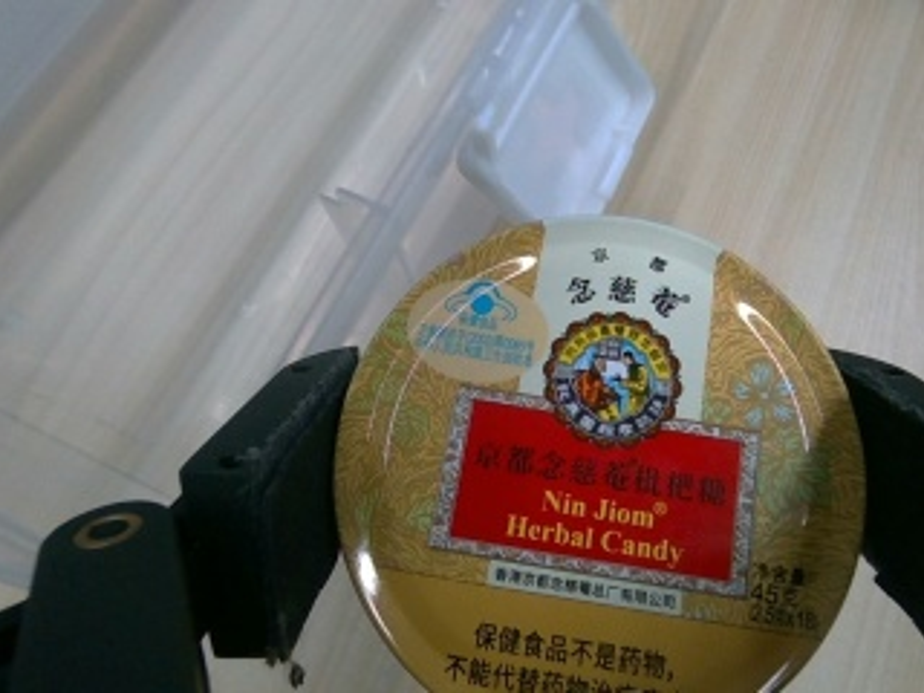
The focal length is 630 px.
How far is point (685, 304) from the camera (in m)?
0.081
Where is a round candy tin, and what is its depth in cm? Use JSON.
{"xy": [602, 454], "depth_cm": 7.8}
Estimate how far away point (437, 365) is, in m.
0.081
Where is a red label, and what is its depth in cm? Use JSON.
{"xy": [628, 506], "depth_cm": 7.7}
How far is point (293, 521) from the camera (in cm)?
7.2
